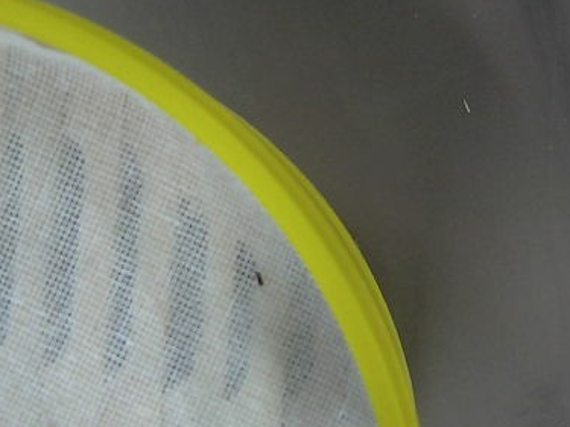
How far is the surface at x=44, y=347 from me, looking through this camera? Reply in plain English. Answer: Approximately 7.0 inches.
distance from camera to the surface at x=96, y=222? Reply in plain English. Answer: It's about 6.9 inches away.
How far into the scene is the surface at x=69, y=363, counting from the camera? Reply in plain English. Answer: I'd say 7.0 inches.
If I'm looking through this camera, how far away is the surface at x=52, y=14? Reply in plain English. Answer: 4.9 inches or so.
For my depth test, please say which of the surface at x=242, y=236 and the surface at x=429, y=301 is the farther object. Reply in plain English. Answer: It would be the surface at x=429, y=301.
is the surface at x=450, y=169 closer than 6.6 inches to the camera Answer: no
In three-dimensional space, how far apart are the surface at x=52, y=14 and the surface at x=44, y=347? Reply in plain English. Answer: About 3.4 inches apart.
